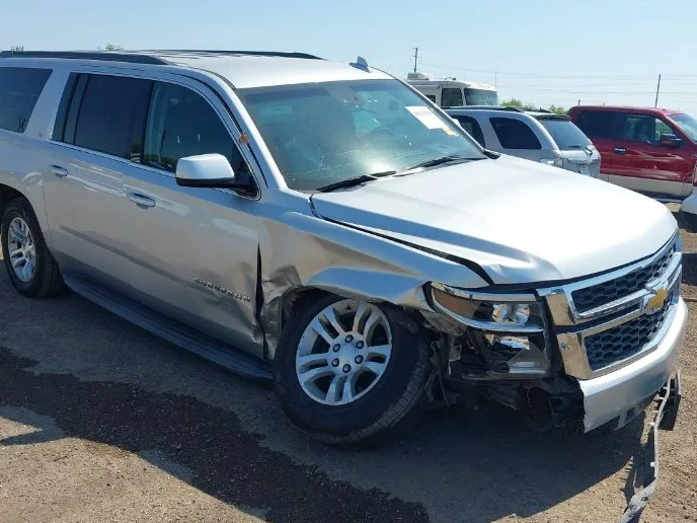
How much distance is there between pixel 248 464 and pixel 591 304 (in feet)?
5.94

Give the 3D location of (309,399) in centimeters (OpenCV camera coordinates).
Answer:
(-19, 69, 394)

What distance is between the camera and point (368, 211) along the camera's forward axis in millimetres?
3881

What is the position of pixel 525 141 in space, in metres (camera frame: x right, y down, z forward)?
(2.53, -1.72, 11.40)

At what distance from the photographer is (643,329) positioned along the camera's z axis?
381 centimetres

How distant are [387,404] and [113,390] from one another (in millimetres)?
1992

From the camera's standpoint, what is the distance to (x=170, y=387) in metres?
4.89

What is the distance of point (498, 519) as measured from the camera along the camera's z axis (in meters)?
3.46

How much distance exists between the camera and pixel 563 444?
13.5 feet

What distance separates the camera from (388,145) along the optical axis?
15.7 feet

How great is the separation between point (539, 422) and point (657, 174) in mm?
11836

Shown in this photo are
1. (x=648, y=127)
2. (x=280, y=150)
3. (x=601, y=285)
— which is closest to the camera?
(x=601, y=285)

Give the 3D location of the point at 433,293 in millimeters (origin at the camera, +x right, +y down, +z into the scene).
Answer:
(372, 140, 3495)

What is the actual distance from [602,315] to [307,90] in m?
2.30

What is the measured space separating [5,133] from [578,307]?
17.0 ft

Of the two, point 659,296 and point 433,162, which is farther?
point 433,162

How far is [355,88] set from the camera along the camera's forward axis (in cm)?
513

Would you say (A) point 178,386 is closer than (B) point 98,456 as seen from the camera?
No

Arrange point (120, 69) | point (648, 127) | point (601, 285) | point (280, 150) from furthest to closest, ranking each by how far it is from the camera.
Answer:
point (648, 127), point (120, 69), point (280, 150), point (601, 285)

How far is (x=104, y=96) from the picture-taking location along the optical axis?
5.63 meters

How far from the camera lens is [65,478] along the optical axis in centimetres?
380

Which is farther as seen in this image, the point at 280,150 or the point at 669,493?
the point at 280,150

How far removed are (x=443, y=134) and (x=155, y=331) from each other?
2.28m
